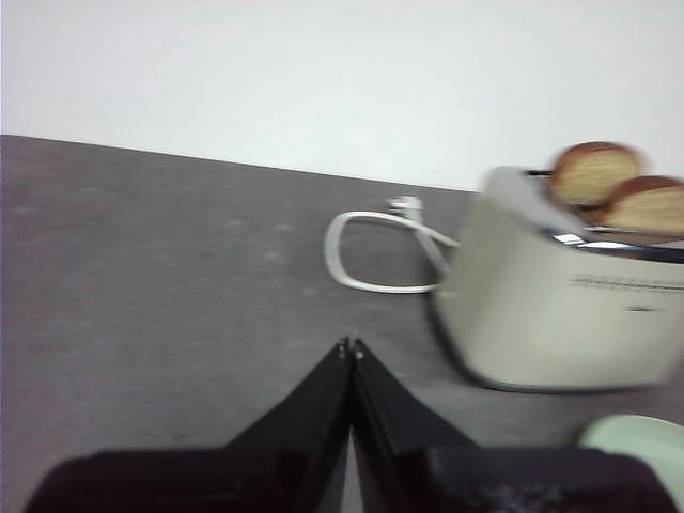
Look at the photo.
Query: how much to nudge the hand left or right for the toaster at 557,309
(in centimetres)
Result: 17.5 cm right
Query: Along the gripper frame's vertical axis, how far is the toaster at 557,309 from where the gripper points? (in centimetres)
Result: 11.3 cm down
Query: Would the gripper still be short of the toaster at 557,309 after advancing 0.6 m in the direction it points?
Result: nope
